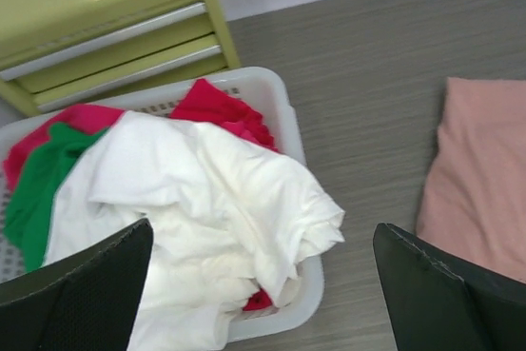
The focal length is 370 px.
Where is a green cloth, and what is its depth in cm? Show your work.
Location: (47, 167)
Edge pixels: (17, 246), (74, 129)
Span in the image = sqrt((74 - 17)^2 + (246 - 129)^2) = 130 px
True span ≈ 13.6 cm
Depth = focal length * true span / span in the image = 370 * 13.6 / 130 = 38.7 cm
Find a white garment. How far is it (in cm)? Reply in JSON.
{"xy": [237, 212], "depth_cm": 31.6}
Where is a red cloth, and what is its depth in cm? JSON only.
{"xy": [88, 119], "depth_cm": 38.9}
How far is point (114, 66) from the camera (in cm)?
45.8
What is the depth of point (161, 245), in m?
0.301
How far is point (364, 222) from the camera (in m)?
0.415
